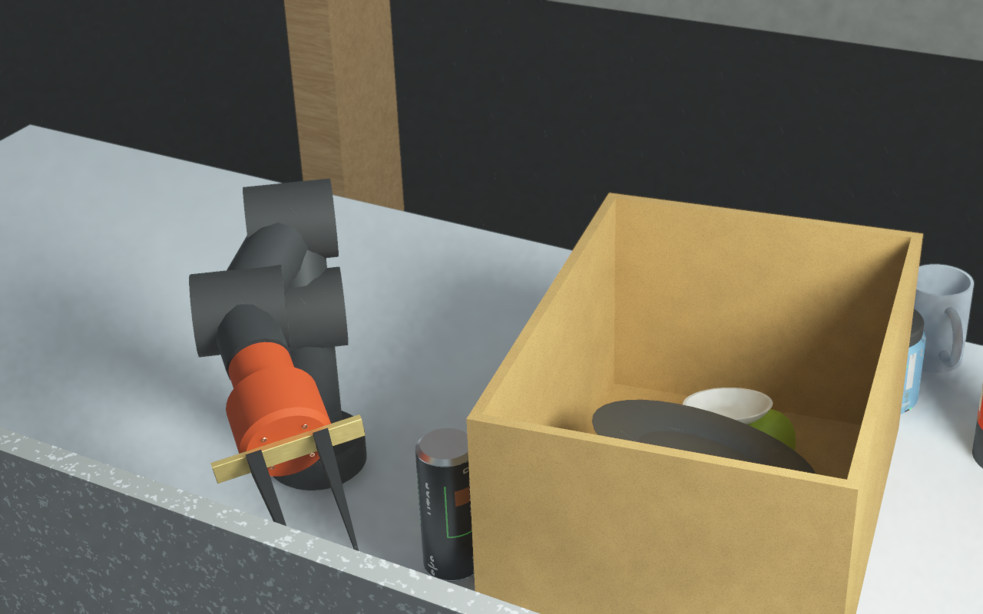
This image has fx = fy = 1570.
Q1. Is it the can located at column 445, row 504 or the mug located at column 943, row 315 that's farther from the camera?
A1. mug

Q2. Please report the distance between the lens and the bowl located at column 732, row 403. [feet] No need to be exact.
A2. 5

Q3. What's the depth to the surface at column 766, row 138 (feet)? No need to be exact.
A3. 13

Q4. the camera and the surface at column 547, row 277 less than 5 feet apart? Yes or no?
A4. no

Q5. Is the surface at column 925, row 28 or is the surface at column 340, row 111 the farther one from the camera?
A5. surface at column 925, row 28

